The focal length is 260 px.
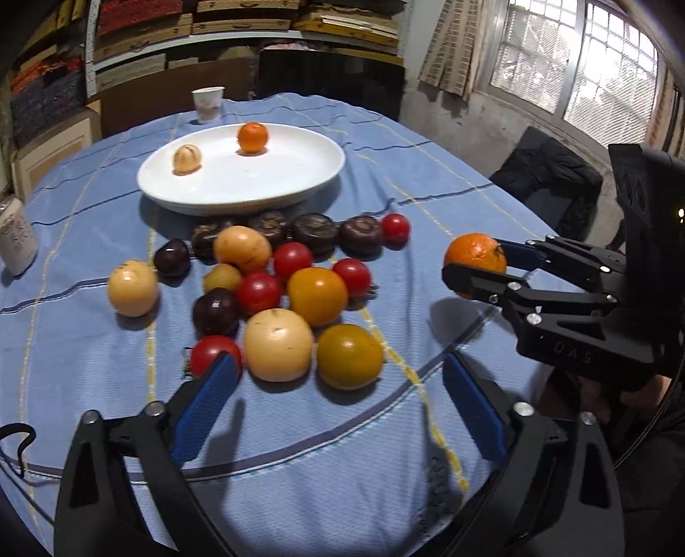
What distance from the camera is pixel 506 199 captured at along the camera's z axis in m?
0.37

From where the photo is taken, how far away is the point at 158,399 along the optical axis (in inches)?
4.71

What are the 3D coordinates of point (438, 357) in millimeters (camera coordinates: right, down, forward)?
(68, 51, 165)

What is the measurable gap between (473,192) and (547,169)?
979mm

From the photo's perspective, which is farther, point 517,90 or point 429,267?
point 517,90

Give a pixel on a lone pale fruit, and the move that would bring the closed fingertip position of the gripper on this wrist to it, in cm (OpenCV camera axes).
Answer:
(133, 288), offset (-13.7, -3.1, 0.6)

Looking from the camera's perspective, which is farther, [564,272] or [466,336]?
[466,336]

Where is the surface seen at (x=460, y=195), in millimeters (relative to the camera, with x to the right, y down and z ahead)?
(185, -131, 353)

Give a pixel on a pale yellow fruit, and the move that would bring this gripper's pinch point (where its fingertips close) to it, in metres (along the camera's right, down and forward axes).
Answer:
(278, 345), offset (-0.030, -0.003, -0.001)

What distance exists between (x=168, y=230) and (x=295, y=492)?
24.4 centimetres

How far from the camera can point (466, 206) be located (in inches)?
13.11

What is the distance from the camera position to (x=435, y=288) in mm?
212

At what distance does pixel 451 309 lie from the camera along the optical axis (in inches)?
7.78

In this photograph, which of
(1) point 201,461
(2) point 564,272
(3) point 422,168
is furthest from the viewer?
(3) point 422,168

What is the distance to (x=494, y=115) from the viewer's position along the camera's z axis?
108.6cm

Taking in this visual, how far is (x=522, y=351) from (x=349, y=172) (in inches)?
12.01

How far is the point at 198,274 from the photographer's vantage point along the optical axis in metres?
0.19

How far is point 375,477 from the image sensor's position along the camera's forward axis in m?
0.11

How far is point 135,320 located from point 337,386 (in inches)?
6.01
